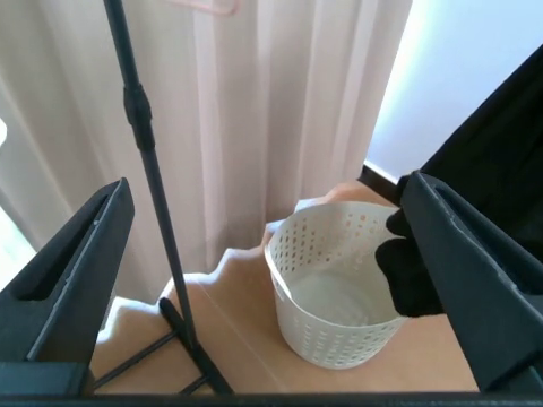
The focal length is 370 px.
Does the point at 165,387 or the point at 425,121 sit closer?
the point at 165,387

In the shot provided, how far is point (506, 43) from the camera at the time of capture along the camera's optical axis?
3.235ft

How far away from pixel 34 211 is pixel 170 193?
315mm

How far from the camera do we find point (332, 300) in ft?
3.880

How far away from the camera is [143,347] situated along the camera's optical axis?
105.0cm

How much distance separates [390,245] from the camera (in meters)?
0.899

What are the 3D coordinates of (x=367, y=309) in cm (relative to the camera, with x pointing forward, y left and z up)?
(115.8, -28.5, -32.0)

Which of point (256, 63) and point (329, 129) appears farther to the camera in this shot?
point (329, 129)

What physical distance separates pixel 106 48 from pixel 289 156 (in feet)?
2.120

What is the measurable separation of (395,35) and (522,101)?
0.757 metres

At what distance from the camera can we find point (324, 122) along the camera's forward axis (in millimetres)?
1187

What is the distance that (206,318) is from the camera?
3.706 feet

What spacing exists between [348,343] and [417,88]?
818mm

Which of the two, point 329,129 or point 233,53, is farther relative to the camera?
point 329,129

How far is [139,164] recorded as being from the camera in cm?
81.9

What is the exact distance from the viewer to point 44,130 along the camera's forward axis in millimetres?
657

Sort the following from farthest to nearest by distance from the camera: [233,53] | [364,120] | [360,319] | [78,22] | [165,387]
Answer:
[364,120] → [360,319] → [165,387] → [233,53] → [78,22]

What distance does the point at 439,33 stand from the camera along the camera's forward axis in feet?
3.585

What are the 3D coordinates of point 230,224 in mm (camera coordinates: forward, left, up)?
(1170, 135, -64)

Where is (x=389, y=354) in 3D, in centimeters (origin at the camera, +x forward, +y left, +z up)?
(107.5, -32.9, -42.5)

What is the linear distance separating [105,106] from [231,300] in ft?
2.371

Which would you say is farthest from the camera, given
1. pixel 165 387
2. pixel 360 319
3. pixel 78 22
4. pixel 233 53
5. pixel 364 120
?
pixel 364 120

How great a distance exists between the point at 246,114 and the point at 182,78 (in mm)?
212
